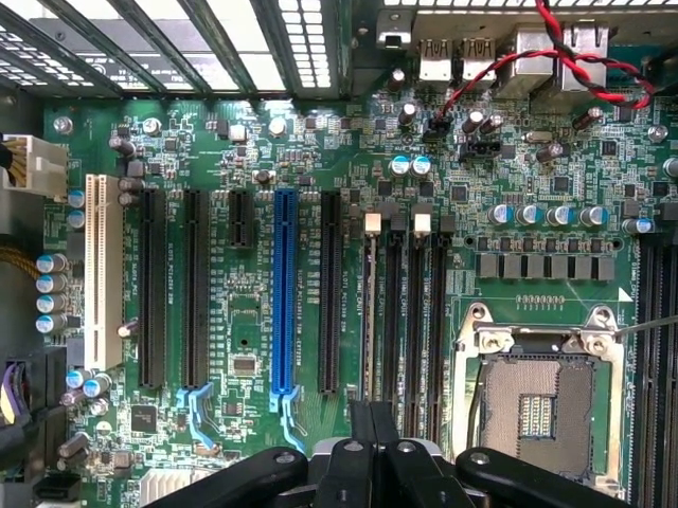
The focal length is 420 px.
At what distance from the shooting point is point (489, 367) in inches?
7.44

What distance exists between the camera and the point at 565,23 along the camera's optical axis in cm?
15.6

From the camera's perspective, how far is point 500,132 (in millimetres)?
188

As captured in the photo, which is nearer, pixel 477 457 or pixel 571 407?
pixel 477 457

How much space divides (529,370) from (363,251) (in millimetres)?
93

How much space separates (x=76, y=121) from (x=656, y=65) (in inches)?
10.30

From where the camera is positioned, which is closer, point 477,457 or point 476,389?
point 477,457

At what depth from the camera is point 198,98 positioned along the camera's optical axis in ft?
0.629

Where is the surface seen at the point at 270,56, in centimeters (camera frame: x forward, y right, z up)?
(15.3, -2.5, 7.5)

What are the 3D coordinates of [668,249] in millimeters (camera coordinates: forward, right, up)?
(183, 147, 4)

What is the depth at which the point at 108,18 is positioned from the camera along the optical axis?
0.128 m

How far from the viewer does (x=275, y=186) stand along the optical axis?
0.192m

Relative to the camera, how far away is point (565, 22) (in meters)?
0.155

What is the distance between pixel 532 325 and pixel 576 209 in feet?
0.186

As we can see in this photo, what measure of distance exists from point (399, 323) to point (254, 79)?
123 mm

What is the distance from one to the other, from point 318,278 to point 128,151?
0.341 feet

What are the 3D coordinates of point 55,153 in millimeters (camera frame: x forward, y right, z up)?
(185, -127, 47)

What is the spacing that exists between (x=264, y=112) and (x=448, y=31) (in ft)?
0.281

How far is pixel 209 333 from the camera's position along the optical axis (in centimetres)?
19.4

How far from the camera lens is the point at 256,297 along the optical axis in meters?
0.193

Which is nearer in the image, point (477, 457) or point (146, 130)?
point (477, 457)
